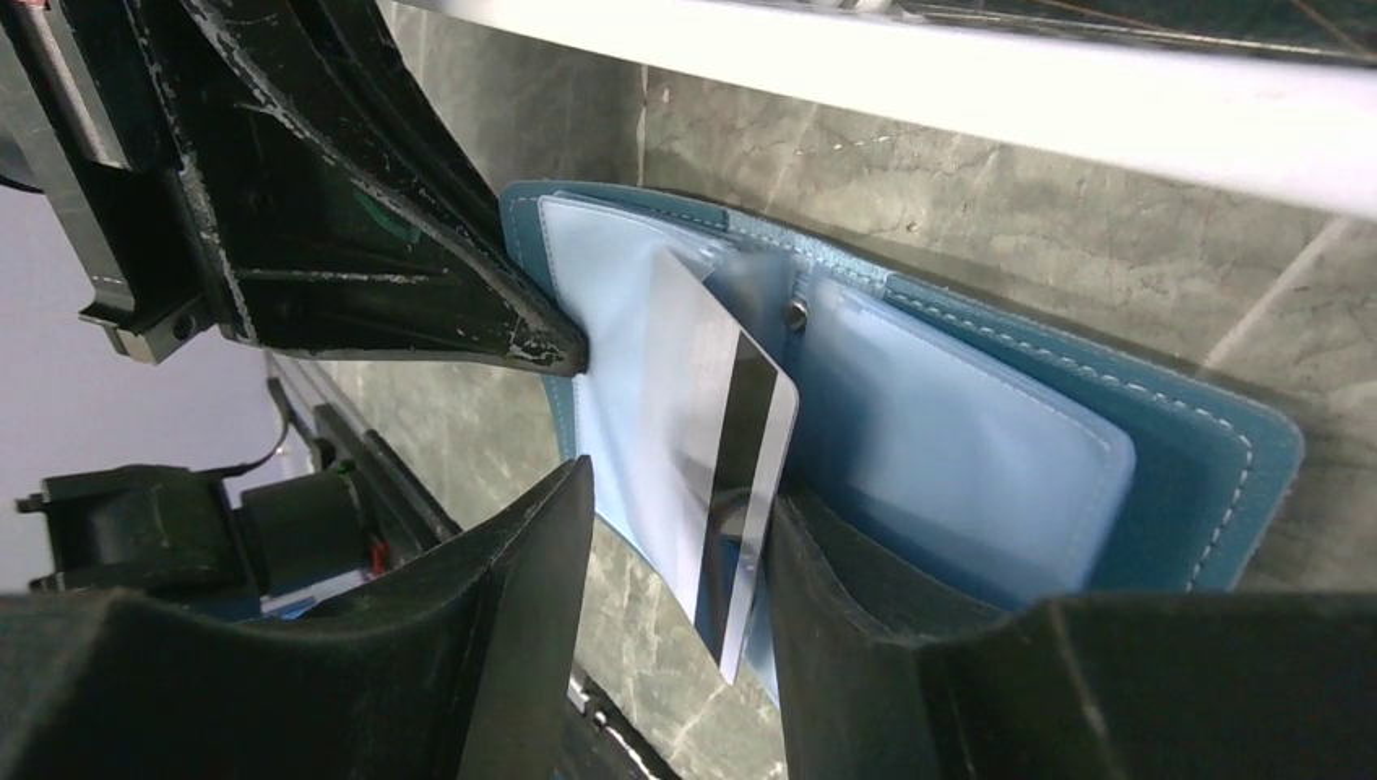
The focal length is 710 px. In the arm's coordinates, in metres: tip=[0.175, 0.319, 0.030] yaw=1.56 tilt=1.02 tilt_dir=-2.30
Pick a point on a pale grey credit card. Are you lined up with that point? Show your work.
Pale grey credit card: at (699, 407)
Spot straight below the gripper: (689, 470)
Error right in the picture ≈ 0.004 m
Error up in the picture ≈ 0.015 m
Picture right, in the arm's axes = (cos(yaw), sin(yaw)) = (cos(1.56), sin(1.56)) = (0.011, 1.000)
Picture up, in the arm's axes = (-sin(yaw), cos(yaw)) = (-1.000, 0.011)
Move = error right × picture right + error up × picture up = 0.004 × (0.011, 1.000) + 0.015 × (-1.000, 0.011) = (-0.015, 0.004) m
Target = tip + move = (0.175, 0.319) + (-0.015, 0.004) = (0.160, 0.323) m
Length of the move = √((-0.015)² + 0.004²) = 0.016 m
Lined up (within 0.02 m)? 0.016 < 0.02, so yes
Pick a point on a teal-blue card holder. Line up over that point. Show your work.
Teal-blue card holder: at (1040, 455)
Spot straight below the gripper: (689, 470)
Error right in the picture ≈ 0.068 m
Error up in the picture ≈ 0.021 m
Picture right, in the arm's axes = (cos(yaw), sin(yaw)) = (cos(1.56), sin(1.56)) = (0.011, 1.000)
Picture up, in the arm's axes = (-sin(yaw), cos(yaw)) = (-1.000, 0.011)
Move = error right × picture right + error up × picture up = 0.068 × (0.011, 1.000) + 0.021 × (-1.000, 0.011) = (-0.020, 0.068) m
Target = tip + move = (0.175, 0.319) + (-0.020, 0.068) = (0.155, 0.387) m
Length of the move = √((-0.020)² + 0.068²) = 0.071 m
Lined up already (within 0.02 m)? 0.071 ≥ 0.02, so no
